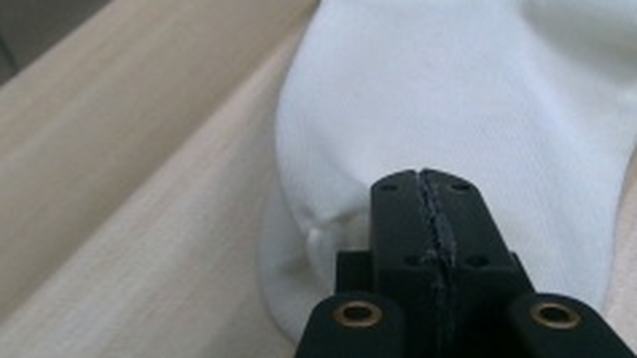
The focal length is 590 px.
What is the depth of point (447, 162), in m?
0.127
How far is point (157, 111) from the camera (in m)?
0.148
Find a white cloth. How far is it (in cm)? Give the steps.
Location: (487, 65)
Opposite edges: (290, 69), (616, 197)
Size in pixels = √((616 − 290)² + (197 − 69)²) = 350 px
Real size ≈ 8.2 cm
Distance from the camera = focal length × real size ÷ size in pixels = 590 × 8.2 ÷ 350 = 13.8 cm
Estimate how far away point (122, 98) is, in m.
0.149
